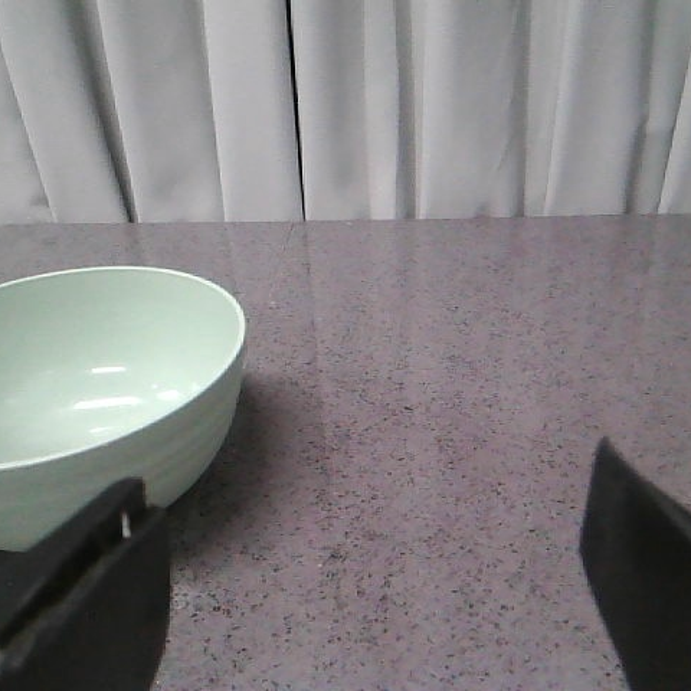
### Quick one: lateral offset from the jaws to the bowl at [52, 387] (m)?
Left 0.201 m

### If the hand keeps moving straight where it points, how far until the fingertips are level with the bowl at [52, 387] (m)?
Roughly 0.317 m

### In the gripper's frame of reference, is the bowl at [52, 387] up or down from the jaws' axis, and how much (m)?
Down 0.125 m

